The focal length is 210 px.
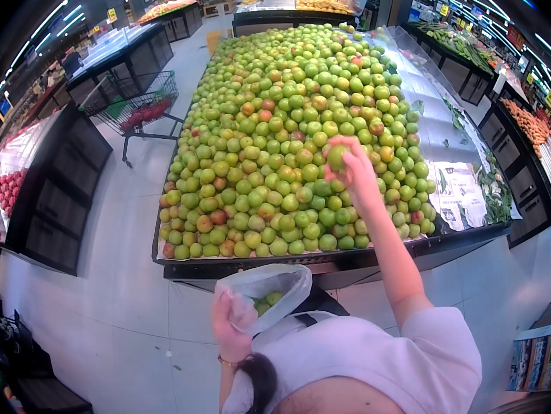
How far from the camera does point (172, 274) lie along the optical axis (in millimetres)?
560

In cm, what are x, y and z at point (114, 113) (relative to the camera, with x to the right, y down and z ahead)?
(-133.5, -79.1, 125.8)

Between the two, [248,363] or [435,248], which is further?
[435,248]

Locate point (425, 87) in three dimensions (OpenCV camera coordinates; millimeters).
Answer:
(588, -475, 584)

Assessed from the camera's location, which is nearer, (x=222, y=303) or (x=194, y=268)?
(x=222, y=303)

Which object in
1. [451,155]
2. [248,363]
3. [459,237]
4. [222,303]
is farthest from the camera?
[451,155]

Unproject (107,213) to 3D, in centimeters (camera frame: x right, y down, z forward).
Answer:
(-155.7, 4.1, 152.8)

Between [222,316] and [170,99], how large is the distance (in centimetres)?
173.6

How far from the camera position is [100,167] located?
163.9 cm

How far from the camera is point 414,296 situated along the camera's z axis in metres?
0.28

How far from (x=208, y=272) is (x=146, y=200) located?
1336mm

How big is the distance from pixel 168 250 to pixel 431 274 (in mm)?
1725

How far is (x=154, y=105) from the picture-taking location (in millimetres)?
1331

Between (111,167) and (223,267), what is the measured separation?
2059 millimetres

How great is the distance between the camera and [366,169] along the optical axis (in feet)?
0.97

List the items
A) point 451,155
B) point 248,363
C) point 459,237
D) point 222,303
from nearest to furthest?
point 248,363 → point 222,303 → point 459,237 → point 451,155

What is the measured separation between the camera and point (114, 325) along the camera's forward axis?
1116 mm

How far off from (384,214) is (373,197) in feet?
0.12

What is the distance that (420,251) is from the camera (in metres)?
0.56

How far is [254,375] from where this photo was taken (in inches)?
7.80

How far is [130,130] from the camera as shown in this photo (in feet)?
4.82

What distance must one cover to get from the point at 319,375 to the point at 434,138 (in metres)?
0.81
